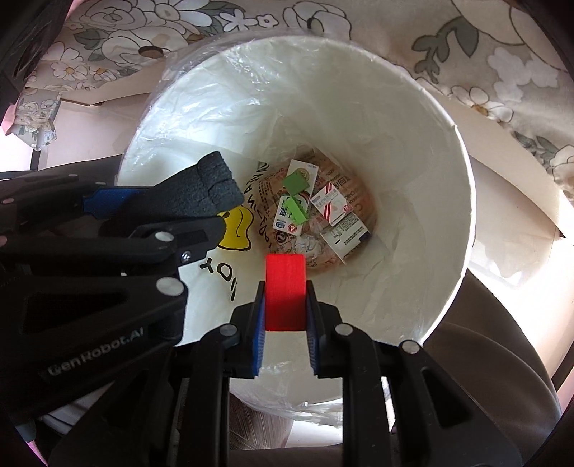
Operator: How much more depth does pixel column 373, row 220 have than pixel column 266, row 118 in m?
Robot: Measured from the camera, pixel column 373, row 220 sits behind pixel column 266, row 118 by 0.127 meters.
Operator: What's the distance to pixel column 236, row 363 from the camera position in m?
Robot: Pixel column 236, row 363 is at a depth of 0.064 meters.
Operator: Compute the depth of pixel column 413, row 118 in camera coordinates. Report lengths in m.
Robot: Pixel column 413, row 118 lies at roughly 0.102 meters from the camera.
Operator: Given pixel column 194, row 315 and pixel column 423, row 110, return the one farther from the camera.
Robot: Of pixel column 194, row 315 and pixel column 423, row 110, the one with the larger depth is pixel column 194, row 315.
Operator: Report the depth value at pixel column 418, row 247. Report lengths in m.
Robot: In camera coordinates, pixel column 418, row 247 has a depth of 0.140 meters.
